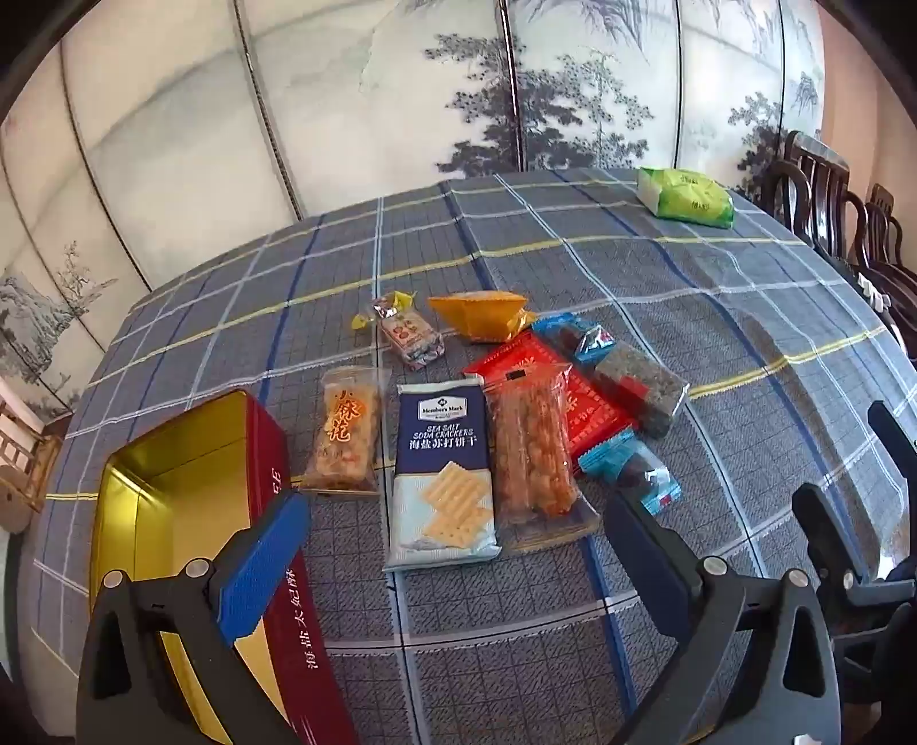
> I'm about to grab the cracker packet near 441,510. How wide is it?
5.0 centimeters.
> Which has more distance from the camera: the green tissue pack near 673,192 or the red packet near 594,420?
The green tissue pack.
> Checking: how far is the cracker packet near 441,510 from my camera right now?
16.7 centimeters.
